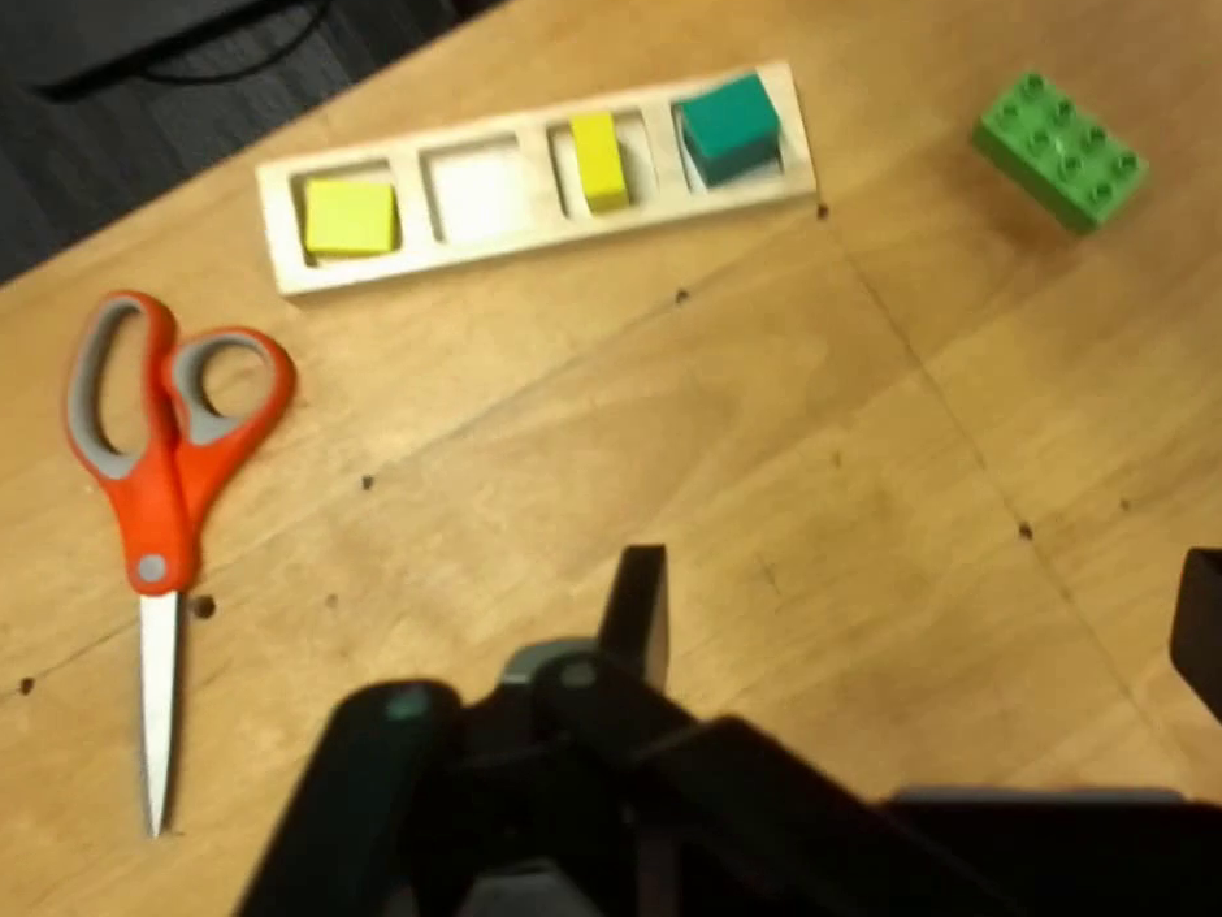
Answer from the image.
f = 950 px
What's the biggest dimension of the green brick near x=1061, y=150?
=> Approximately 6.5 centimeters.
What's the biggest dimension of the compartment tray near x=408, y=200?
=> Approximately 21.5 centimeters.
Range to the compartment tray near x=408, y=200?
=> Close to 37.2 centimeters.
